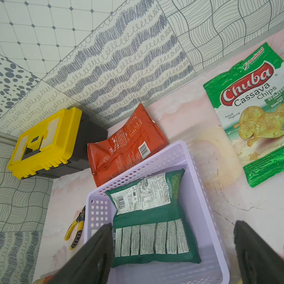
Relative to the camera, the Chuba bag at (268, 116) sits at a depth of 30.8 centimeters.
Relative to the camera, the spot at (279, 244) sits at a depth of 24.9 centimeters.
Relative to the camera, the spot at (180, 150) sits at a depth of 38.8 centimeters.
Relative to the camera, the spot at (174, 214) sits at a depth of 36.9 centimeters.
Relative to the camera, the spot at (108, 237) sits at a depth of 9.4 centimeters.
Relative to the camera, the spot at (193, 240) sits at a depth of 33.4 centimeters.
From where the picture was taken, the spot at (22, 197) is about 79.9 centimeters away.
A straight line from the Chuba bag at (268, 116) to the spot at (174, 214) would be 29.7 centimeters long.
